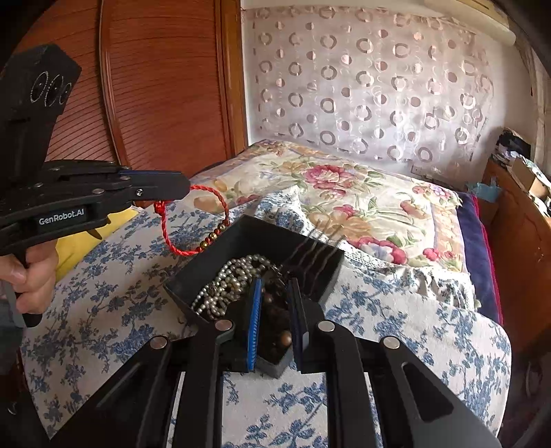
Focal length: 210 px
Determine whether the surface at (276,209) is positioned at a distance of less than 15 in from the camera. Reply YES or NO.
NO
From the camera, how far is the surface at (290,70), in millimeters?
~1541 mm
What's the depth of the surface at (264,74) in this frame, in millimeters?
~1665 mm
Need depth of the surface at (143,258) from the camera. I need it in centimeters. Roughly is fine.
~27 cm
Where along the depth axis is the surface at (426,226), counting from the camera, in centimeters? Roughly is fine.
~72 cm
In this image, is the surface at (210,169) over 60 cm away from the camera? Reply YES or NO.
YES
